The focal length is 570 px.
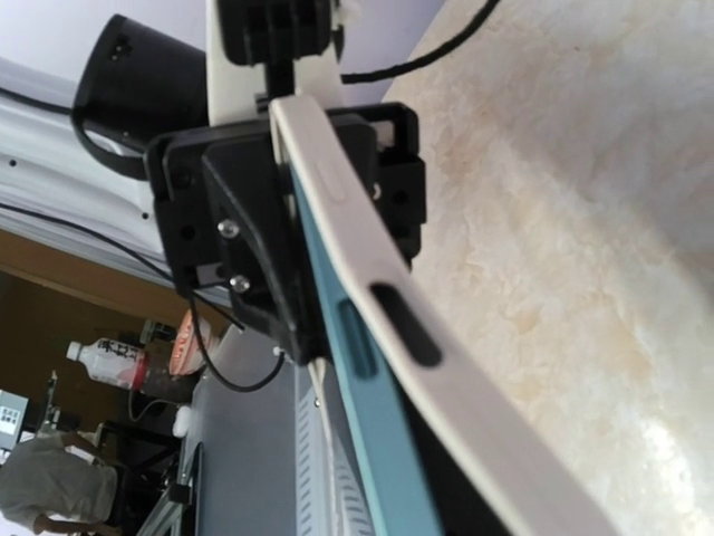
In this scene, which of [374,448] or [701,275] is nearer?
[374,448]

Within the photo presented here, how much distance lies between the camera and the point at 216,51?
0.184m

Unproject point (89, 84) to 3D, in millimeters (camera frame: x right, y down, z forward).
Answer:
(-114, -80, 230)

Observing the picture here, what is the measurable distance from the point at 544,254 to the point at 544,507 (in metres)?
0.245

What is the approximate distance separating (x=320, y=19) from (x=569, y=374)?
0.607 feet

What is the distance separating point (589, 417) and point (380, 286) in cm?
18.0

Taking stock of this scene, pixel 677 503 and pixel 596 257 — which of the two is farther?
pixel 596 257

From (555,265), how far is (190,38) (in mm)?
465

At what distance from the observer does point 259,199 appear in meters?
0.161

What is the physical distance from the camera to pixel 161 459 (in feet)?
11.285

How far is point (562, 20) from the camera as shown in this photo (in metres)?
0.342

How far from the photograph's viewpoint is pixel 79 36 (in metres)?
0.556

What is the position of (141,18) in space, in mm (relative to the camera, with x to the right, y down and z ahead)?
(-221, -262, 549)

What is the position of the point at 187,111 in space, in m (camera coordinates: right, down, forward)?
(-0.073, -0.070, 0.245)

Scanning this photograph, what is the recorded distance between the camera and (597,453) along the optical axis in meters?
0.218

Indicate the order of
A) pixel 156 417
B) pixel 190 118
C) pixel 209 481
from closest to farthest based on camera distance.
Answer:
pixel 190 118 < pixel 209 481 < pixel 156 417

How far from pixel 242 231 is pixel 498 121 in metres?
0.267

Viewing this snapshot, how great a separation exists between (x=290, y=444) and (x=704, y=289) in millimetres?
391

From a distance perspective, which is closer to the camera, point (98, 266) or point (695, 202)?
point (695, 202)

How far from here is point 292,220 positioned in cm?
15.6

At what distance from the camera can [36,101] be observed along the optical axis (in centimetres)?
32.0

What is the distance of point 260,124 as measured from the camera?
0.194 metres

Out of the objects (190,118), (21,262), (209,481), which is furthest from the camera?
(21,262)
